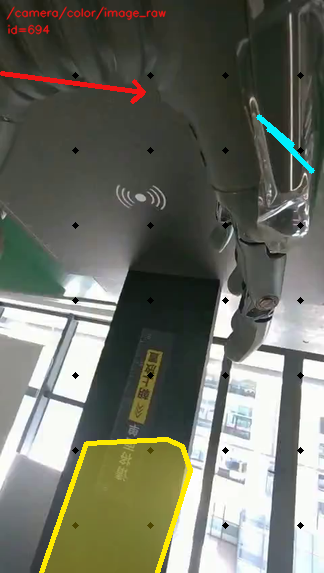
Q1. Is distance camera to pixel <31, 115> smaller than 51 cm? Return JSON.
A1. {"result": true}

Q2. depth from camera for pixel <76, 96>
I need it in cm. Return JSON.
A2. {"result_cm": 21.0}

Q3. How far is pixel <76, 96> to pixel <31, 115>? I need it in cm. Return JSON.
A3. {"result_cm": 5.2}

